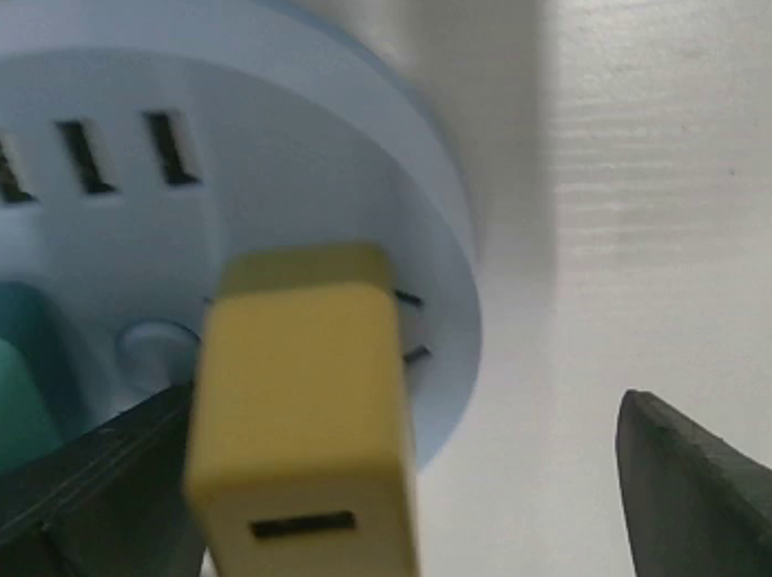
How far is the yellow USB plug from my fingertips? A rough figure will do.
roughly 5cm
